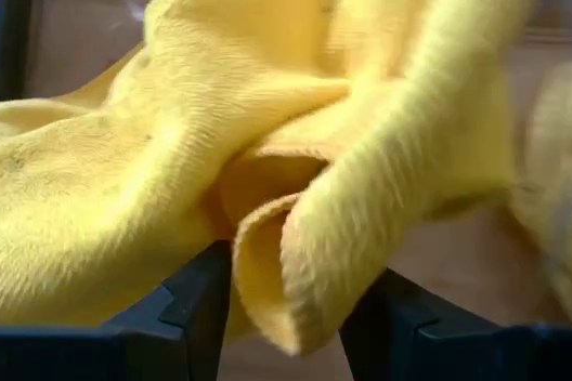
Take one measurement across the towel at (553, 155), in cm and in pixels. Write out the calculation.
True size ≈ 12.7 cm
Edges: (553, 70), (553, 286)
Size in pixels = 286 − 70 = 216 px
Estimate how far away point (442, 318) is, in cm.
6.1
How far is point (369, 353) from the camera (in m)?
0.076
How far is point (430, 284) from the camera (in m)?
0.215
